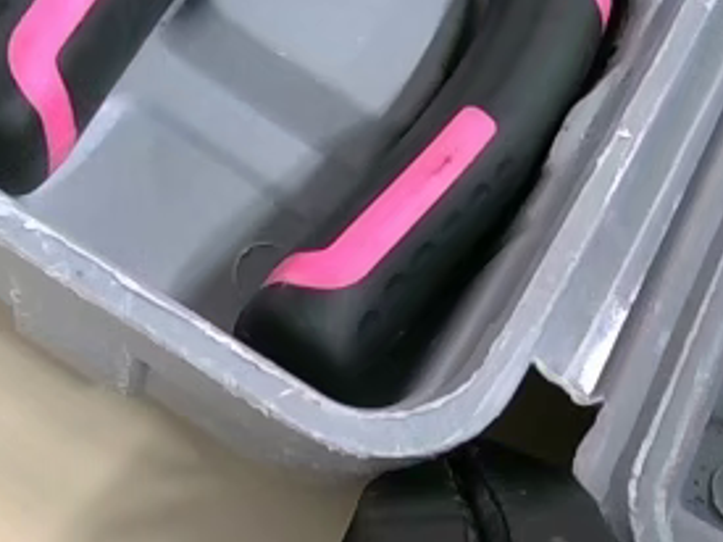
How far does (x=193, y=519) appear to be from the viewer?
0.324ft

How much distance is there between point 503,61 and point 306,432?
0.04 m

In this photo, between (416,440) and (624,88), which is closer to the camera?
(416,440)

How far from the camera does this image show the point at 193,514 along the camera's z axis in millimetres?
99

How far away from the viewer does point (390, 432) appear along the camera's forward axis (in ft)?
0.24

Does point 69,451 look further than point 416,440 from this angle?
Yes

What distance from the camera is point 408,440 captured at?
75 millimetres

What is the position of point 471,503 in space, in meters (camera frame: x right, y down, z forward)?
(0.008, 0.017, 0.075)

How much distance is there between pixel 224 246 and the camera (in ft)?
0.33

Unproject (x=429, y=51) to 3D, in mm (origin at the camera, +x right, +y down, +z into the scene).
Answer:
(7, -22, 108)

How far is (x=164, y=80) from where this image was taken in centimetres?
10.5

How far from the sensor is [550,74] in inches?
3.89

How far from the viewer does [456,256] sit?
90 mm

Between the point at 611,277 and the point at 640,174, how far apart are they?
1.2 cm

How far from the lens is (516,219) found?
9.4cm

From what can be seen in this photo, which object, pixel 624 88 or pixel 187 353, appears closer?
pixel 187 353

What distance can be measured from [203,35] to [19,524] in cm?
5.1

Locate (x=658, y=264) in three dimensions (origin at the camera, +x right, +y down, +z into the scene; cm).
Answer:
(2.6, 0.0, 9.1)

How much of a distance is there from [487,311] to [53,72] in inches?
1.60

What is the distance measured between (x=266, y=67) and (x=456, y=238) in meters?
0.03
